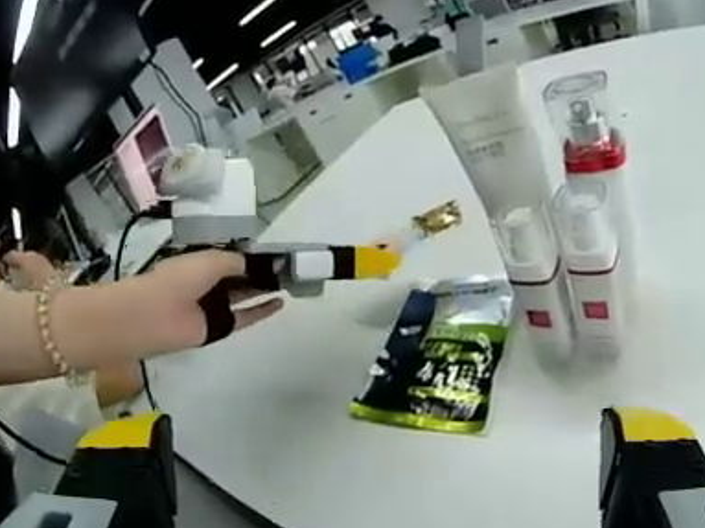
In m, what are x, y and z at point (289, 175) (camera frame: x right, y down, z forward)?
(-0.676, -0.936, 4.056)

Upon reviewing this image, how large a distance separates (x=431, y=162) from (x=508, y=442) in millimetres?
532

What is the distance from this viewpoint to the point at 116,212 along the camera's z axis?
179.67 inches

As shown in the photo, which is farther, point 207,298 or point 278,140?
point 278,140

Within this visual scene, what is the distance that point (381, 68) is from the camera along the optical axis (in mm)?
2664

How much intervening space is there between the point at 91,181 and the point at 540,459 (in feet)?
19.163

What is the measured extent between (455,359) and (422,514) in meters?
0.124

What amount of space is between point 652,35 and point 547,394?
3.478 ft

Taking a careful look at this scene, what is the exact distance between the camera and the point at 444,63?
2.559 m

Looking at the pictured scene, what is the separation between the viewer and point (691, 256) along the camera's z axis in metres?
0.224

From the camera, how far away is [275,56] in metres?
5.140

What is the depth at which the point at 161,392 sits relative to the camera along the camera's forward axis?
0.504m

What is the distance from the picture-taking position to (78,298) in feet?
0.716

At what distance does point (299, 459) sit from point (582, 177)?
293 millimetres

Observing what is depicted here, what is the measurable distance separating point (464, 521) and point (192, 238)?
0.262 m

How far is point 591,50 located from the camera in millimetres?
785

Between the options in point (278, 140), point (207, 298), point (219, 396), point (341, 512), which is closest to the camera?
point (341, 512)

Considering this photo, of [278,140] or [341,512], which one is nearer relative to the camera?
[341,512]

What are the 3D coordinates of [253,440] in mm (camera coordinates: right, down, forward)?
(-97, 169, 338)

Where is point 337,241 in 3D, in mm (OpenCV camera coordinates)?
(-23, -34, 597)

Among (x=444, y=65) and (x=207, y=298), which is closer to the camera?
(x=207, y=298)

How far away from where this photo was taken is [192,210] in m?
0.265

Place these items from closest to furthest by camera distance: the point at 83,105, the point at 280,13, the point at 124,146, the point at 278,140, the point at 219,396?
the point at 219,396 < the point at 83,105 < the point at 124,146 < the point at 278,140 < the point at 280,13
